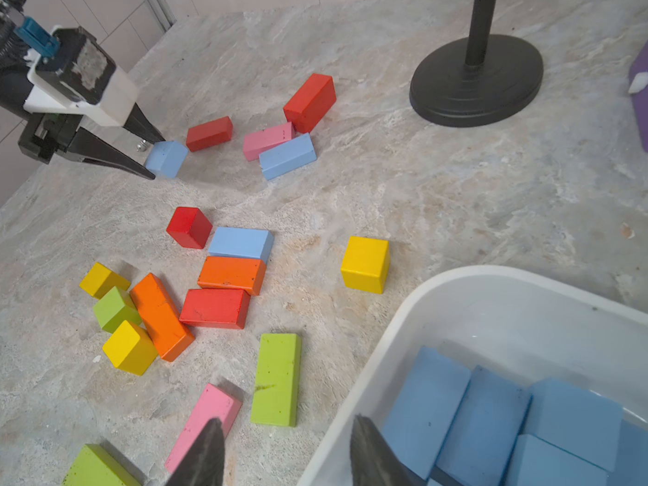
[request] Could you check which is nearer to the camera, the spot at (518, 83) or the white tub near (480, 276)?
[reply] The white tub near (480, 276), it seems.
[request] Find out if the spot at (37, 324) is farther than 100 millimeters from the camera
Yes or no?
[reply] Yes
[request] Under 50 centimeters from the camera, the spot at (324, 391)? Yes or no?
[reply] Yes
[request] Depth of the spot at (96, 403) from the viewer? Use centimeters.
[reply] Maybe 26.3 centimeters.
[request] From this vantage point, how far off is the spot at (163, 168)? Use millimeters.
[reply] Approximately 293 millimeters.
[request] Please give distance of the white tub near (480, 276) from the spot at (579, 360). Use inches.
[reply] Looks like 3.1 inches.
